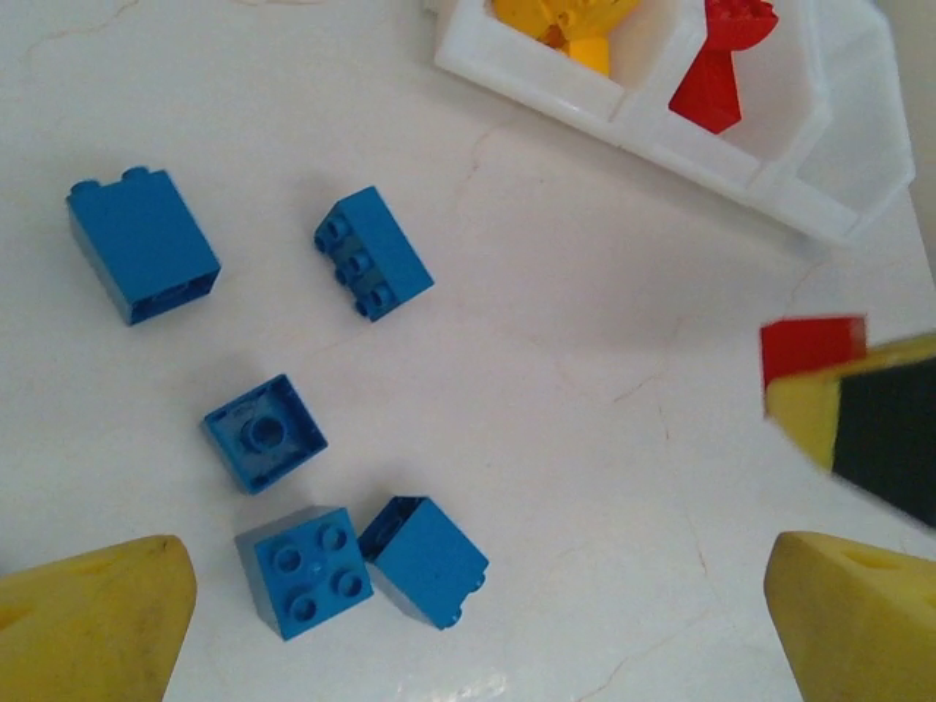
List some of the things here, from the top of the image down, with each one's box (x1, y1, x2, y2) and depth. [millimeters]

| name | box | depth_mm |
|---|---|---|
| white plastic tray | [426, 0, 914, 243] | 465 |
| yellow toy brick | [563, 37, 610, 76] | 321 |
| red toy brick | [668, 51, 741, 135] | 350 |
| blue toy brick | [66, 167, 221, 325] | 185 |
| blue toy brick | [314, 186, 433, 322] | 227 |
| red toy brick | [760, 316, 867, 390] | 225 |
| blue toy brick | [203, 374, 328, 494] | 205 |
| blue toy brick | [360, 497, 488, 629] | 212 |
| blue toy brick | [235, 507, 373, 641] | 183 |

